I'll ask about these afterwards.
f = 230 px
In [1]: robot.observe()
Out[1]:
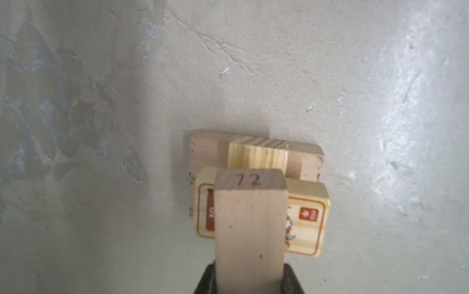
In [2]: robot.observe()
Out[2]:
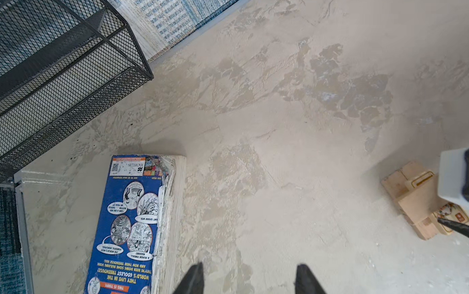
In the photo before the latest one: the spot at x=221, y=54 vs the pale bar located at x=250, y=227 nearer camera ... The pale bar located at x=250, y=227.
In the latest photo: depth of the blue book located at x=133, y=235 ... 14.0 inches.
